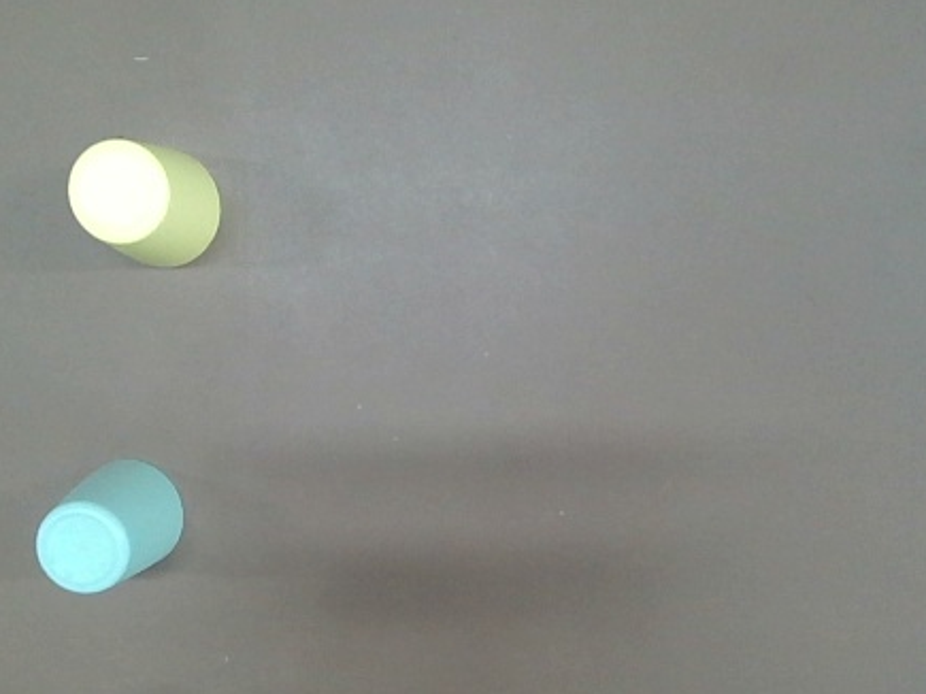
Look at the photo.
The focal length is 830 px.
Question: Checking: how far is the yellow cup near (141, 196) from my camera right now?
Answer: 45.2 cm

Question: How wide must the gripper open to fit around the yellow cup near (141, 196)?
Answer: 6.2 cm

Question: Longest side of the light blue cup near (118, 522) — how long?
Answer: 9.8 cm

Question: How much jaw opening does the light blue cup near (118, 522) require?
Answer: 6.6 cm

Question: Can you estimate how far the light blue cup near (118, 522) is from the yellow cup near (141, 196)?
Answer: 18.7 cm

